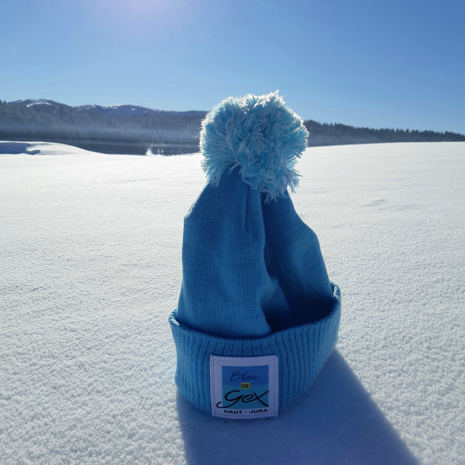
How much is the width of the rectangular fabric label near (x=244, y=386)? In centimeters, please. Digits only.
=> 7.7
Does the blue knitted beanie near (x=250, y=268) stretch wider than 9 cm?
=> Yes
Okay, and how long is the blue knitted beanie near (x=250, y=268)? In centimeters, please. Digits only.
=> 36.6
